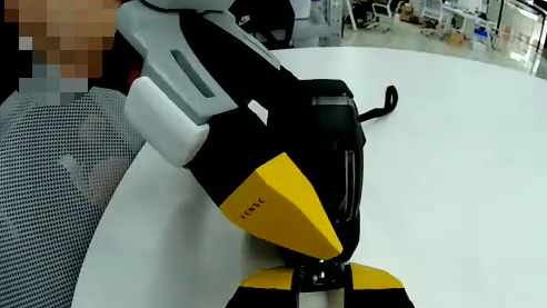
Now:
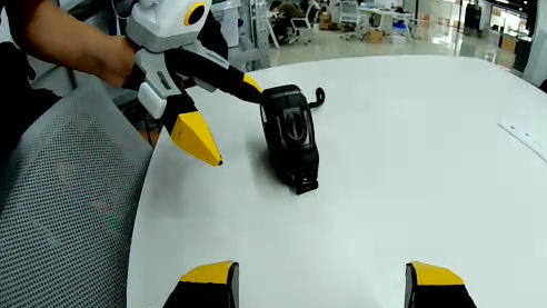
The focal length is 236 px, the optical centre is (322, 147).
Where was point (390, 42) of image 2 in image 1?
[470, 48]
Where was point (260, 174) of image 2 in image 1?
hidden
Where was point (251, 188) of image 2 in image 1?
[235, 243]
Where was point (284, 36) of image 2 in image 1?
[363, 19]
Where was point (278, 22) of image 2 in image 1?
[359, 5]
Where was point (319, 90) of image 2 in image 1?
[391, 89]
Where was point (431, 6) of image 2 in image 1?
[514, 19]
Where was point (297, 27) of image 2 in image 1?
[377, 13]
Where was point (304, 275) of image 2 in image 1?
out of view
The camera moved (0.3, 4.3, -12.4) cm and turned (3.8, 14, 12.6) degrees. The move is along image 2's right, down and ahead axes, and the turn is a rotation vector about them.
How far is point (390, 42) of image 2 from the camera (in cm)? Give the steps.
Match in image 1: (470, 48)
Lens distortion: too large to triangulate
Depth ≈ 405.7 cm
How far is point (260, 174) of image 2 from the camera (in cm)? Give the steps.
Match in image 1: hidden, so can't triangulate
Depth ≈ 26.2 cm
